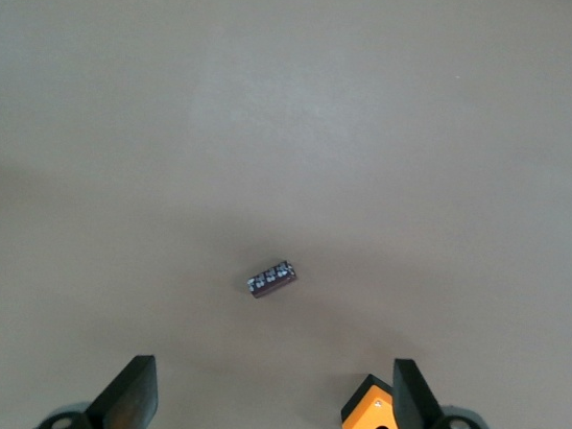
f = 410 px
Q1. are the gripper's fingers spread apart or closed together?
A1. they're spread wide apart.

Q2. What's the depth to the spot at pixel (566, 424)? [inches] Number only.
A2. 22.6

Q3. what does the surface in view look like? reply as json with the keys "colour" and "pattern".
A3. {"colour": "greyish beige", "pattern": "plain"}

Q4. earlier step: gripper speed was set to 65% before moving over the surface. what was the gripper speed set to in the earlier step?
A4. it was set to 65%.

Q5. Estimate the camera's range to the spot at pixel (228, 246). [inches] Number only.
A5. 22.3

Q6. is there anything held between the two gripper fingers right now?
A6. no, nothing is held between the fingers.

